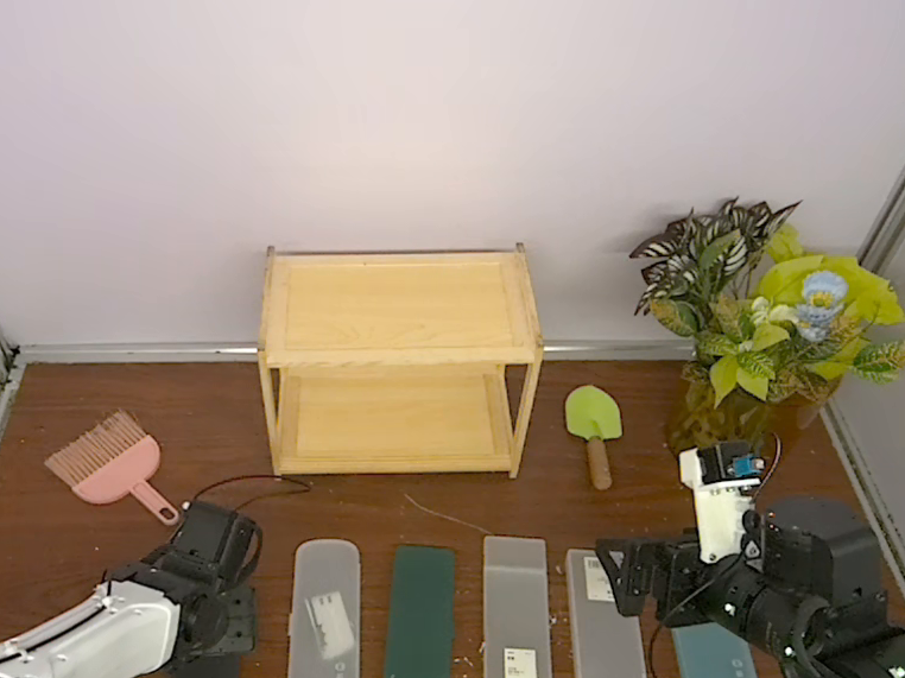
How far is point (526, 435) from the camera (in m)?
1.027
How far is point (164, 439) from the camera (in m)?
1.134
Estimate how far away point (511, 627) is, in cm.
94.2
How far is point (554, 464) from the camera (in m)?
1.095
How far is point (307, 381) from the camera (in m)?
1.180
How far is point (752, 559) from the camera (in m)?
0.658
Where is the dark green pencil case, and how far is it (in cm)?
(418, 672), 90.4 cm
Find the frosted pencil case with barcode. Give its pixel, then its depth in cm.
(516, 569), 98.8 cm
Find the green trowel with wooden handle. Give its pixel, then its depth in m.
(593, 414), 1.157 m
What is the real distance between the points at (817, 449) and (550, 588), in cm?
44.0
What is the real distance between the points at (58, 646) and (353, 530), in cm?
54.6
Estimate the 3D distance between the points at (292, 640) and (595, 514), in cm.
40.3
